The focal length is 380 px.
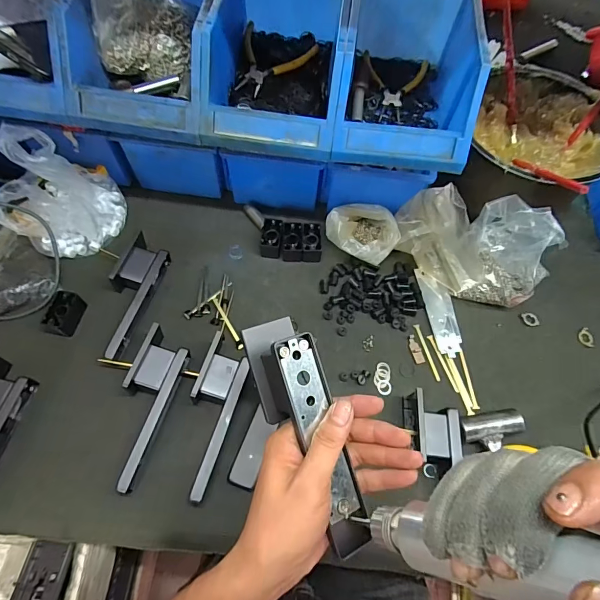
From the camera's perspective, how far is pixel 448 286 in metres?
0.564

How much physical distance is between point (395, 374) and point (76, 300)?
0.441 meters

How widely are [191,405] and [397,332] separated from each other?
0.956 feet

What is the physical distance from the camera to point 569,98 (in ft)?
1.920

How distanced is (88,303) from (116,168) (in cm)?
21.6

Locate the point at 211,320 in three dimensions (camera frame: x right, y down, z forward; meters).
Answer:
(-0.123, 0.028, 0.531)

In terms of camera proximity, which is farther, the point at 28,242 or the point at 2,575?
the point at 28,242

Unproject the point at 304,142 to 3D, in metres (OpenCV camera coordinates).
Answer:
(0.005, -0.182, 0.438)

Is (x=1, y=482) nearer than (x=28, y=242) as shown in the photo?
Yes

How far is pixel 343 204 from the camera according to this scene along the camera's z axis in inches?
23.22

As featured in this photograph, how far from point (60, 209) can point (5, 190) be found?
0.067 m

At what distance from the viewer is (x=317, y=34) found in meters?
0.555

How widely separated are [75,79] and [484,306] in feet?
1.964

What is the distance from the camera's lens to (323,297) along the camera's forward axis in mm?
555

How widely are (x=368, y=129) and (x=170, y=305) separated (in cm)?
34.7

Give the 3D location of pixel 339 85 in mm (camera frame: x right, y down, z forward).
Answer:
(43, -231, 410)

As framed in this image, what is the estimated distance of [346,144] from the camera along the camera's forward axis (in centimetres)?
43.5

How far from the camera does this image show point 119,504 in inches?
16.83

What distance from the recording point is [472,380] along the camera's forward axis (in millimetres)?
508

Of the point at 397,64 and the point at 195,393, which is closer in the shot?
the point at 195,393

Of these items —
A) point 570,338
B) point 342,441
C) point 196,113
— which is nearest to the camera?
point 342,441

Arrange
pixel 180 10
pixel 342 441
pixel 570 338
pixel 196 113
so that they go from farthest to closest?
pixel 570 338
pixel 180 10
pixel 196 113
pixel 342 441

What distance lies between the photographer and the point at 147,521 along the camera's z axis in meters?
0.425
